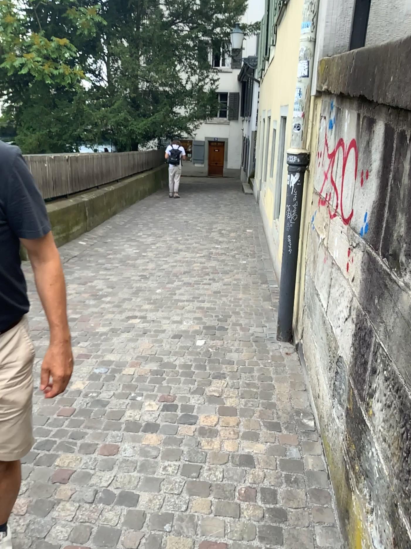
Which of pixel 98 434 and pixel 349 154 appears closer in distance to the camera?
pixel 349 154

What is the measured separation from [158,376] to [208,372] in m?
0.32

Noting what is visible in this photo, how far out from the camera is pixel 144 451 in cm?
220

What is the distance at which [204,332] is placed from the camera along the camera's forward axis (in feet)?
11.9

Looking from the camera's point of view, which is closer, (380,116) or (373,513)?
(373,513)

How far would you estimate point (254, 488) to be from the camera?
6.46 ft

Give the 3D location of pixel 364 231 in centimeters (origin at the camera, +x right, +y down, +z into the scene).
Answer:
(51, -14, 150)

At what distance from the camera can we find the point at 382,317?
1332 mm

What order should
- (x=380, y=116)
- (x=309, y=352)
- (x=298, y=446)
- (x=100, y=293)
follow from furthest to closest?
(x=100, y=293) > (x=309, y=352) > (x=298, y=446) > (x=380, y=116)

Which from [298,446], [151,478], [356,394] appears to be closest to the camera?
[356,394]

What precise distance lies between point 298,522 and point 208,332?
6.27ft

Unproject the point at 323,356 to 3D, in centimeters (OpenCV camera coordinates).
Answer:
(60, 42, 241)

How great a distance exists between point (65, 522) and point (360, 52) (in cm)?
198

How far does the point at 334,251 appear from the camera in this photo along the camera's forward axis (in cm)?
198

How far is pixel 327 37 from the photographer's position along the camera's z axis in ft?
8.49

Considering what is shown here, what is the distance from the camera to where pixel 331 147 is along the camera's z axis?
2170 mm

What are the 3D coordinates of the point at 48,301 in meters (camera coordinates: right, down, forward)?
(-0.45, 0.08, 1.34)

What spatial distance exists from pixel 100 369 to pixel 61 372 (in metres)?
1.70

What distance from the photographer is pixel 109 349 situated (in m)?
3.31

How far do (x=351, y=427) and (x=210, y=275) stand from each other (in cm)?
341

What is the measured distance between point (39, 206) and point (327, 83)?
5.72 feet

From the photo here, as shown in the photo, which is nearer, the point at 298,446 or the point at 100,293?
the point at 298,446

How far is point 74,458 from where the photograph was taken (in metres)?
2.15
